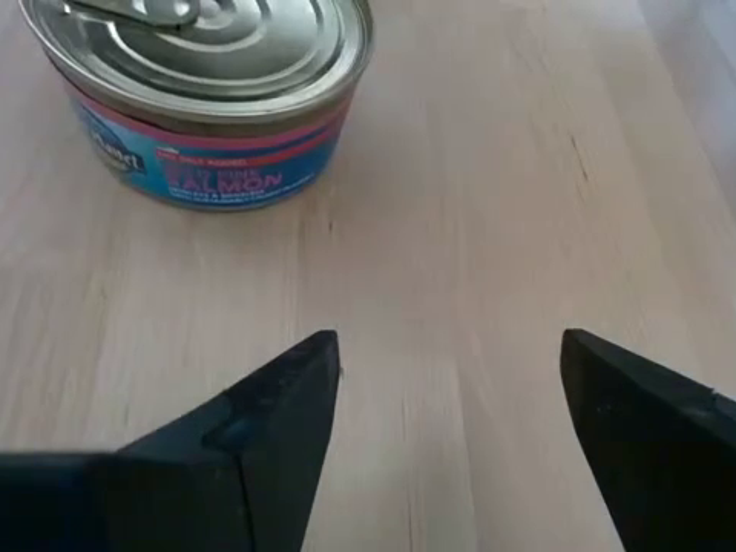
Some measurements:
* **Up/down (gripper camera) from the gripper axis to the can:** up
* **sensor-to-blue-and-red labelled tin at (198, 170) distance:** 132mm
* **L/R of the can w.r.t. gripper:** left
